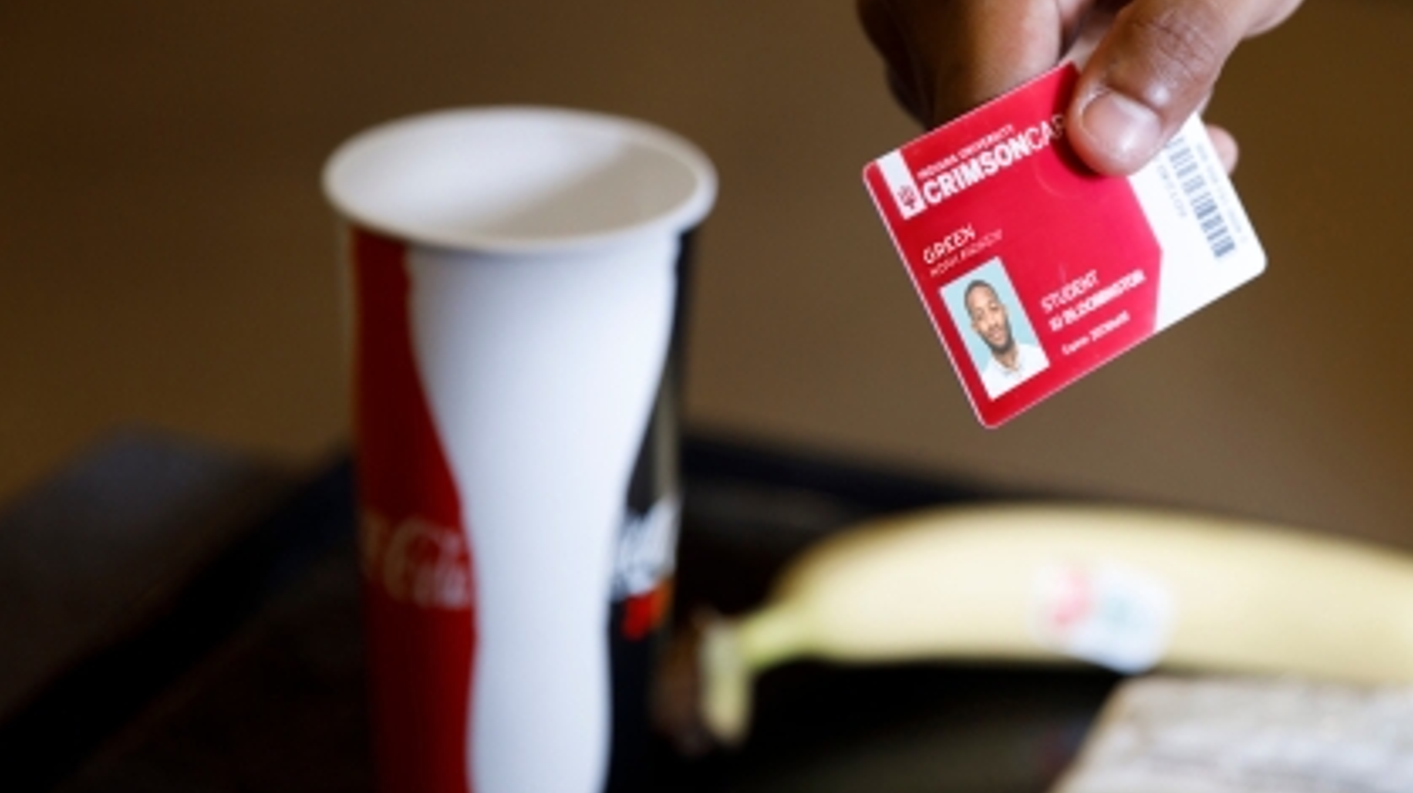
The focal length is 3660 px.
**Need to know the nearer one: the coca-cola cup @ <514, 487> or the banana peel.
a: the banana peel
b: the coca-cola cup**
b: the coca-cola cup

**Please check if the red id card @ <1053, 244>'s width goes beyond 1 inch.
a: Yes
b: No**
a: Yes

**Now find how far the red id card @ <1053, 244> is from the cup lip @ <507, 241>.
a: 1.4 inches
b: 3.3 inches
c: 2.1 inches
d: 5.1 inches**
d: 5.1 inches

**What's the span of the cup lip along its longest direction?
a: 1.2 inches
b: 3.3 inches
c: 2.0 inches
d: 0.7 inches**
b: 3.3 inches

